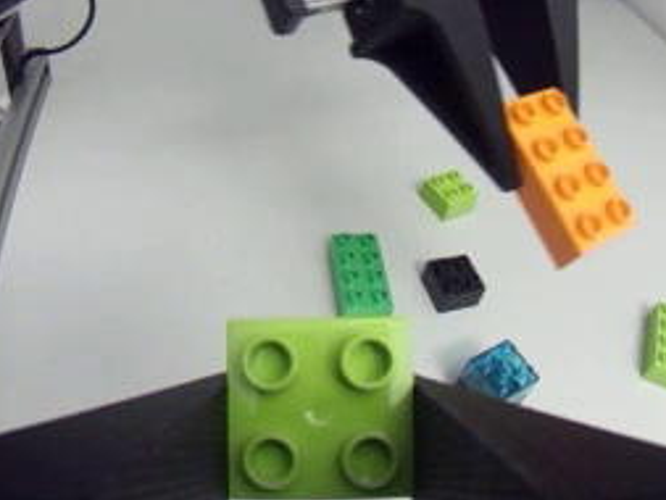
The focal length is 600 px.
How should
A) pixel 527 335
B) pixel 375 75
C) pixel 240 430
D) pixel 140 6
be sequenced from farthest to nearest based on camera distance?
1. pixel 140 6
2. pixel 375 75
3. pixel 527 335
4. pixel 240 430

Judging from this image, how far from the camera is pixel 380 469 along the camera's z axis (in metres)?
0.093

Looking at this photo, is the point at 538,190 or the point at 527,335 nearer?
the point at 538,190

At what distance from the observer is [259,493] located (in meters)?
0.093

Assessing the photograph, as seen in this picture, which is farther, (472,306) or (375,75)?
(375,75)

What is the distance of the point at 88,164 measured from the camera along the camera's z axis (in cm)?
44.7

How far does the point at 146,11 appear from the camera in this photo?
0.632 metres

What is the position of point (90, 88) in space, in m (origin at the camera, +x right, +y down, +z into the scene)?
(-0.227, -0.151, 0.516)

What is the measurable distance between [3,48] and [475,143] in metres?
0.377

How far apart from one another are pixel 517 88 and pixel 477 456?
0.676 ft

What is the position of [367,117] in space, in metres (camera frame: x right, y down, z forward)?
(0.031, -0.121, 0.536)

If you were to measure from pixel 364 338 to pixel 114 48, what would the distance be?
57.2 cm

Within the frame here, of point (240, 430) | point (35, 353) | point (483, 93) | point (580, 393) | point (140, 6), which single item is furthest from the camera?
point (140, 6)

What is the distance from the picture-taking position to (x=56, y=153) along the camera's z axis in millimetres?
450

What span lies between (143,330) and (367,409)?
0.287 m

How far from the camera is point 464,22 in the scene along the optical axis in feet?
0.628

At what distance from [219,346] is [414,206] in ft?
0.635

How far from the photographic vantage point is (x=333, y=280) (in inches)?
15.85

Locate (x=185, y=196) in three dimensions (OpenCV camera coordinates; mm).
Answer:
(-110, -40, 437)

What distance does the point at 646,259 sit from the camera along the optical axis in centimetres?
46.1

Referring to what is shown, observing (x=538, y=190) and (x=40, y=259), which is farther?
(x=40, y=259)

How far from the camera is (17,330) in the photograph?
336 mm

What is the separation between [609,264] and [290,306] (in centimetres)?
26.1
